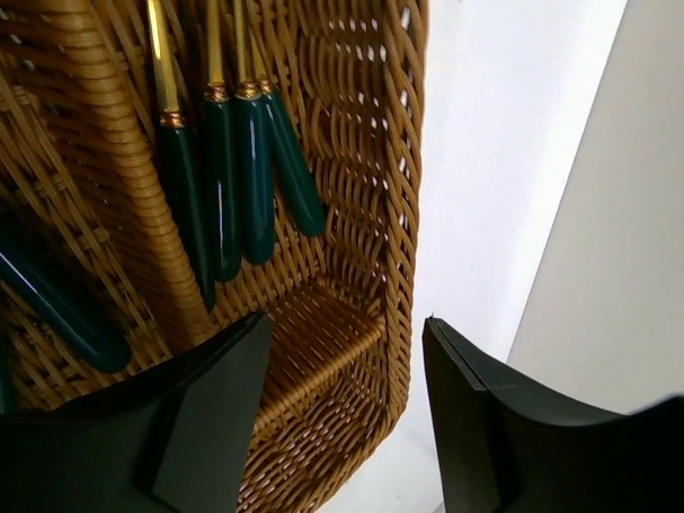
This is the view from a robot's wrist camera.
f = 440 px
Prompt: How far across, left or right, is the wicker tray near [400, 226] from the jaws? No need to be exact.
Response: Right by 1 in

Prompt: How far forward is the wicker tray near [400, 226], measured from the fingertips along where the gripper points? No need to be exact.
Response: About 2 in

